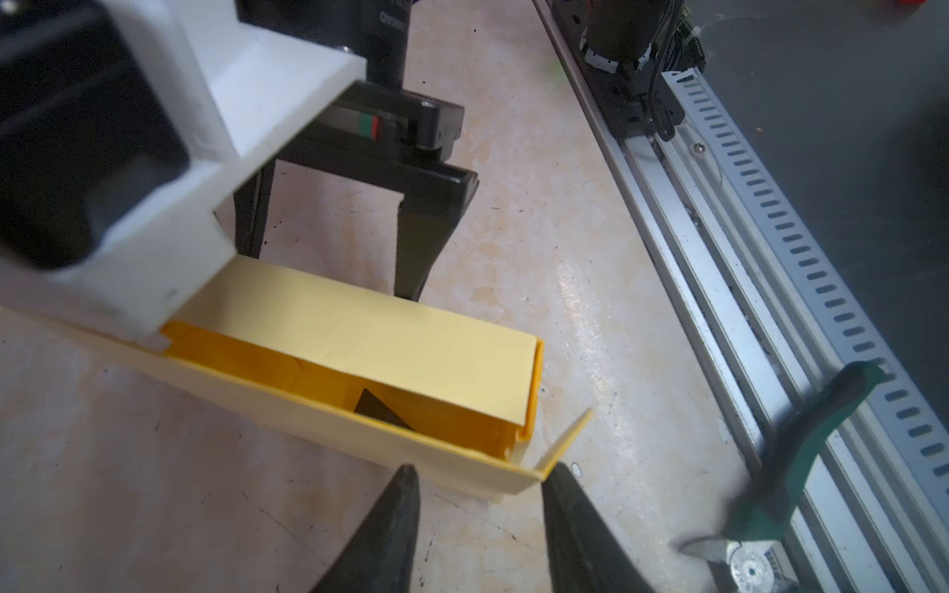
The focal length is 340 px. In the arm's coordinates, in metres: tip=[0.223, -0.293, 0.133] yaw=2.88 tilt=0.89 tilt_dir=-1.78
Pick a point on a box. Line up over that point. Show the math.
Box: pixel (400, 381)
Going straight down, the gripper lands at: (490, 469)
Offset right in the image ≈ -0.029 m
Offset up in the image ≈ 0.031 m
Image right, in the arm's axes = (cos(yaw), sin(yaw)) = (cos(2.88), sin(2.88)) = (-0.966, 0.259)
Image up, in the arm's axes = (-sin(yaw), cos(yaw)) = (-0.259, -0.966)
Move = offset right × image right + offset up × image up = -0.029 × (-0.966, 0.259) + 0.031 × (-0.259, -0.966) = (0.020, -0.037) m
Goal = tip + move = (0.223, -0.293) + (0.020, -0.037) = (0.243, -0.330) m
Distance to move = √(0.020² + (-0.037)²) = 0.042 m
Already lined up (within 0.02 m)? 0.042 ≥ 0.02, so no
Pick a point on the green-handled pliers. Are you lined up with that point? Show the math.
Green-handled pliers: pixel (759, 520)
Going straight down, the gripper lands at: (490, 469)
Offset right in the image ≈ 0.149 m
Offset up in the image ≈ -0.024 m
Image right, in the arm's axes = (cos(yaw), sin(yaw)) = (cos(2.88), sin(2.88)) = (-0.966, 0.259)
Image up, in the arm's axes = (-sin(yaw), cos(yaw)) = (-0.259, -0.966)
Move = offset right × image right + offset up × image up = 0.149 × (-0.966, 0.259) + (-0.024) × (-0.259, -0.966) = (-0.138, 0.062) m
Goal = tip + move = (0.223, -0.293) + (-0.138, 0.062) = (0.085, -0.231) m
Distance to move = √((-0.138)² + 0.062²) = 0.151 m
Lined up (within 0.02 m)? 0.151 ≥ 0.02, so no
